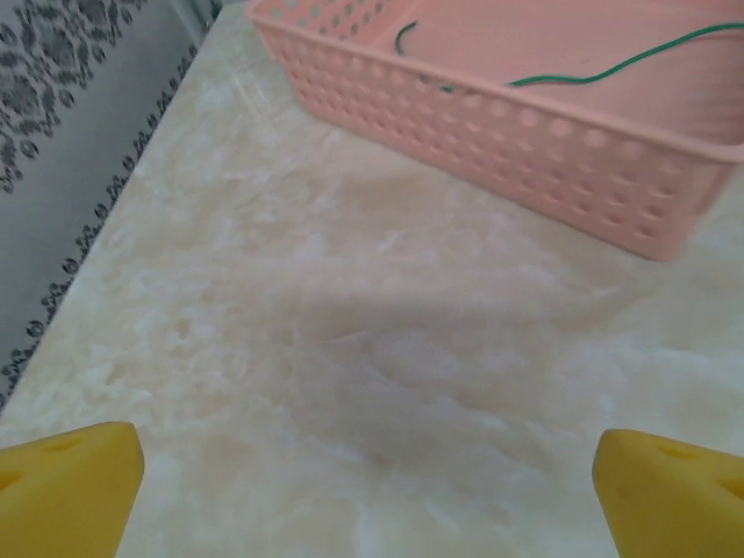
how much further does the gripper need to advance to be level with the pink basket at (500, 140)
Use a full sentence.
The gripper's remaining advance to be level with the pink basket at (500, 140) is 16.2 cm.
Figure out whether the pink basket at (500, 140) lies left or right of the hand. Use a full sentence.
In this image, the pink basket at (500, 140) sits on the gripper's right.
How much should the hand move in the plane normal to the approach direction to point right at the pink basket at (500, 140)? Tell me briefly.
The gripper should go 6.4 cm right and 3.7 cm up.
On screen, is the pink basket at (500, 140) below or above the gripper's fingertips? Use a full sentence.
The pink basket at (500, 140) appears above the gripper's fingertips in the camera image.
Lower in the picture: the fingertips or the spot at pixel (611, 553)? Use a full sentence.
The spot at pixel (611, 553) is lower in the picture.
